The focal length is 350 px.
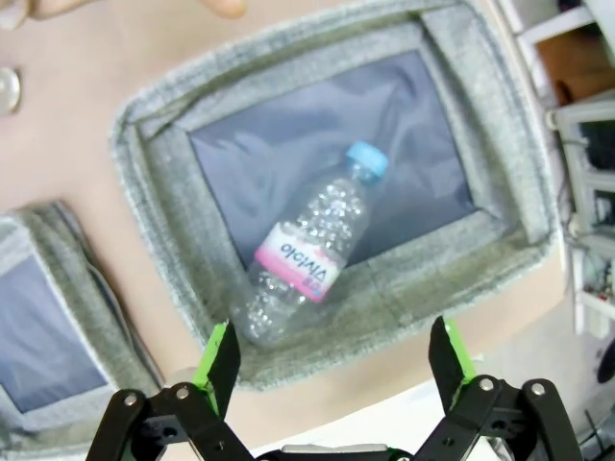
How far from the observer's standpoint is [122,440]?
0.247 ft

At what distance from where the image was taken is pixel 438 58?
10.23 inches

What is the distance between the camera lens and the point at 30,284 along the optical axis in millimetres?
278

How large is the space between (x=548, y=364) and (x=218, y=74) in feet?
6.396

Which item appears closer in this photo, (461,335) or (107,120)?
(107,120)

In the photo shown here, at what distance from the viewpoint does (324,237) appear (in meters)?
0.247

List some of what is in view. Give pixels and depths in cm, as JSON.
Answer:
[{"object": "bottle", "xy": [311, 249], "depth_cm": 24.6}]

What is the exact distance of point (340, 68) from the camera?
0.266 metres

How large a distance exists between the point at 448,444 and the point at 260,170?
0.791 feet

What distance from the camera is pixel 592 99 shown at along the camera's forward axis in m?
0.987

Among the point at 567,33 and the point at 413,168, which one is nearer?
the point at 413,168

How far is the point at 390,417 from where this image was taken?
496 millimetres

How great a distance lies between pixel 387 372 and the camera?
1.108 ft

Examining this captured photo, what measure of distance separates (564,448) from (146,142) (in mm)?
288

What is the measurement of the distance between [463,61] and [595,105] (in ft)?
3.937

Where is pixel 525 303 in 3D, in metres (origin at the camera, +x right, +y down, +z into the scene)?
(0.247, 0.072, 0.341)

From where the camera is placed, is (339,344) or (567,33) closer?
(339,344)

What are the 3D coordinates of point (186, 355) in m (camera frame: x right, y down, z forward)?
(-0.113, 0.112, 0.312)
